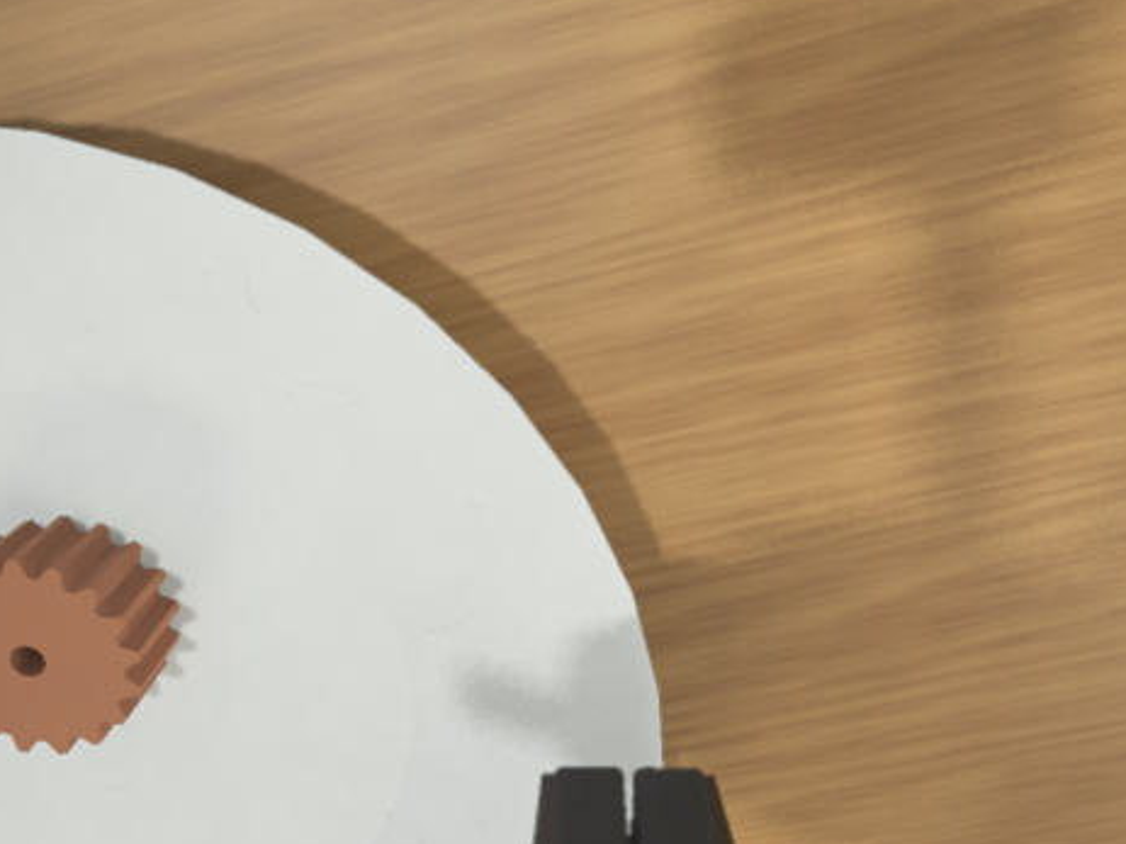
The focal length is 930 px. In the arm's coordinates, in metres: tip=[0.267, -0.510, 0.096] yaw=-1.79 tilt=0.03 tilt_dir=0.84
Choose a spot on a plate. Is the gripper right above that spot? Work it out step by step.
Plate: at (271, 511)
Spot straight below the gripper: (616, 647)
Offset right in the image ≈ -0.065 m
Offset up in the image ≈ 0.014 m
Image right, in the arm's axes = (cos(yaw), sin(yaw)) = (cos(-1.79), sin(-1.79)) = (-0.217, -0.976)
Image up, in the arm's axes = (-sin(yaw), cos(yaw)) = (0.976, -0.217)
Move = offset right * image right + offset up * image up = -0.065 * (-0.217, -0.976) + 0.014 * (0.976, -0.217) = (0.028, 0.060) m
Goal = tip + move = (0.267, -0.510) + (0.028, 0.060) = (0.295, -0.450) m
Distance to move = sqrt(0.028^2 + 0.060^2) = 0.066 m
Lined up (within 0.02 m)? 0.066 >= 0.02, so no
